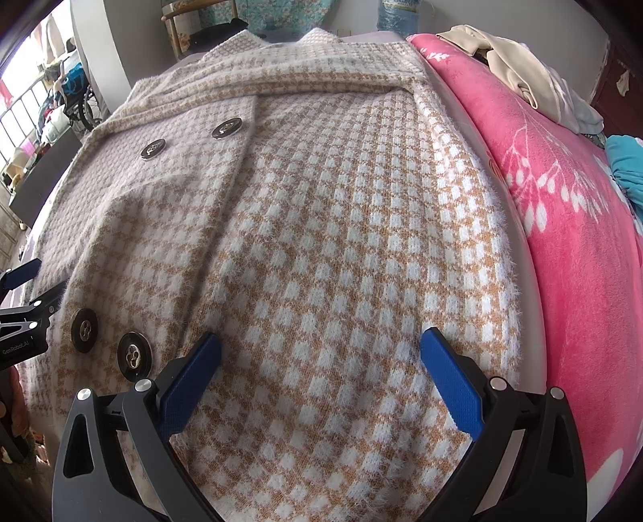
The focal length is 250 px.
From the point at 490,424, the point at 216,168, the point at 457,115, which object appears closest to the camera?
the point at 490,424

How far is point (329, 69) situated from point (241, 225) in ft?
0.61

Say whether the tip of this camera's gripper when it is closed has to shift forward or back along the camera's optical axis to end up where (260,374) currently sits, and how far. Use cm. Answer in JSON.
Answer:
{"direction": "back", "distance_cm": 3.1}

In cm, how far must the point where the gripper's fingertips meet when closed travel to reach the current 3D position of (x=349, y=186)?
8.9

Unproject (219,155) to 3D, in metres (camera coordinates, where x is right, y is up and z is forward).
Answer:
(-0.072, 0.081, 0.157)

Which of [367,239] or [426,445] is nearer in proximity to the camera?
[426,445]

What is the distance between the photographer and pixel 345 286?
0.12 m

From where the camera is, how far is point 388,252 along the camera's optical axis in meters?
0.12

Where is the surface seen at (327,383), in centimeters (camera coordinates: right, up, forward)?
(0.4, -5.0, 9.7)

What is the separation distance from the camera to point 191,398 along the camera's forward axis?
7.2 cm

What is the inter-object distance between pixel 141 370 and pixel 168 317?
0.03 m

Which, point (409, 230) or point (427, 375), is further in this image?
point (409, 230)

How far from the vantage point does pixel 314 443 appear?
0.09 meters

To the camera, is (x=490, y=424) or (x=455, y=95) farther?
(x=455, y=95)

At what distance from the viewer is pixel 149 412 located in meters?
0.05

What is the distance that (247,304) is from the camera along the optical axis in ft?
0.37

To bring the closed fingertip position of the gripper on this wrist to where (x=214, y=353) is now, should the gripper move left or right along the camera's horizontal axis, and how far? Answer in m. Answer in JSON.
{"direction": "left", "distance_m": 0.046}

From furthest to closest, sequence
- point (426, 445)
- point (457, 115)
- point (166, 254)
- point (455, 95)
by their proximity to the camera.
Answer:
point (455, 95), point (457, 115), point (166, 254), point (426, 445)

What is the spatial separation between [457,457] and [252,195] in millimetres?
177

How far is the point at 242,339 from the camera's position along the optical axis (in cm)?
10.5

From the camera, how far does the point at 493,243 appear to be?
0.348ft

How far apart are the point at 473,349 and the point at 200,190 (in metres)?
0.18

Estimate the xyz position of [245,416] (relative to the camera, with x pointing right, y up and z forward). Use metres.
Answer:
(-0.032, -0.065, 0.090)

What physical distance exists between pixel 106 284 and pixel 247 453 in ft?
0.41

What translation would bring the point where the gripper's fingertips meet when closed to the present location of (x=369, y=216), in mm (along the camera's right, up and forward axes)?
(27, 64, 5)

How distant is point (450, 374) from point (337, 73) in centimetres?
25.1

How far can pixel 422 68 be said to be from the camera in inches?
8.04
